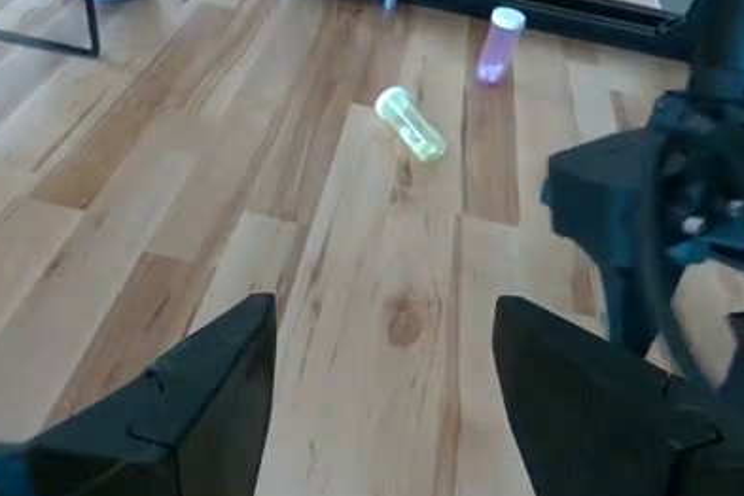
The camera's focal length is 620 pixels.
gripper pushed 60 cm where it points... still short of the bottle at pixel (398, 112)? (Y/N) N.
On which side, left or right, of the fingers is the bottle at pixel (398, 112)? Right.
